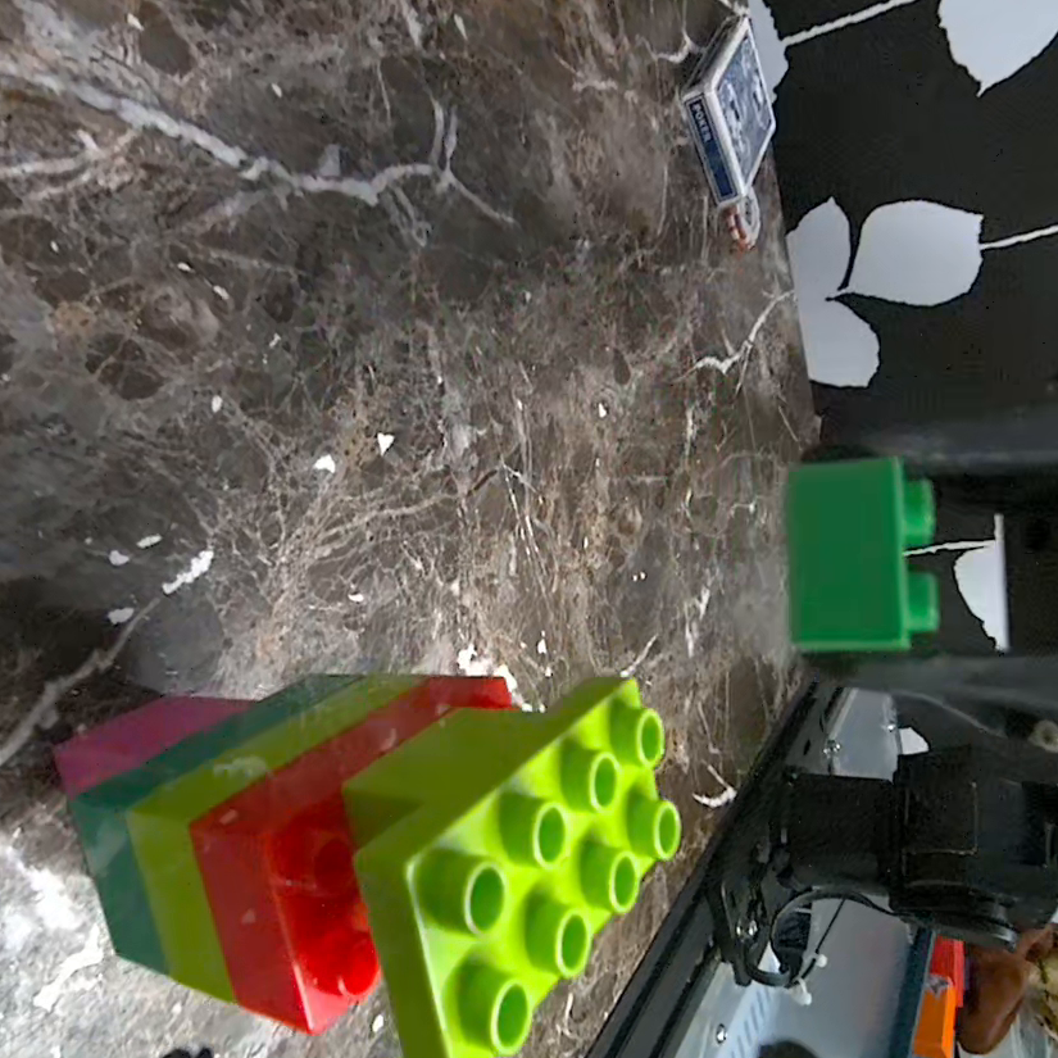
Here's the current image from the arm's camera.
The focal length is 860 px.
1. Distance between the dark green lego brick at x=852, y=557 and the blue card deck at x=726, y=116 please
approximately 42.9 centimeters
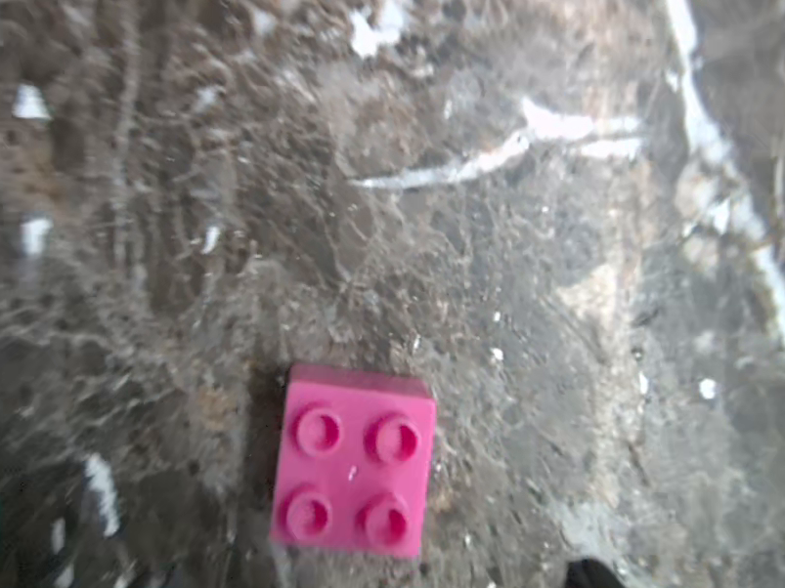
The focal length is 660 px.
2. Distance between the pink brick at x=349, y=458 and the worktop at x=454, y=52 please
approximately 9.0 centimeters
